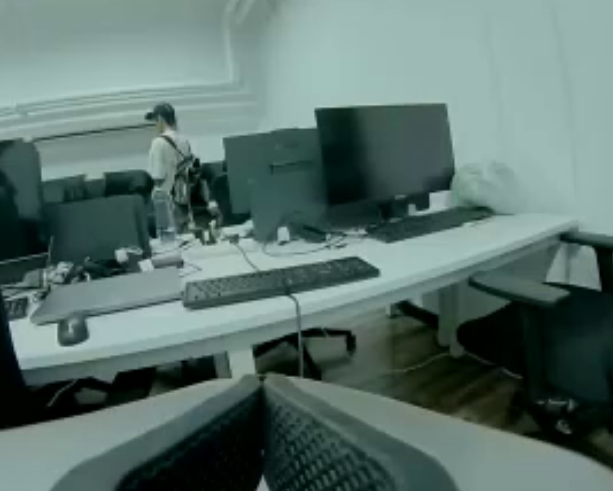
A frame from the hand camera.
Q: Has the spot at (453, 375) got more than 4 metres of space between it and the camera?
A: no
Q: How far is the keyboard at (281, 278) located from the spot at (559, 382) (metres)?
A: ~0.69 metres
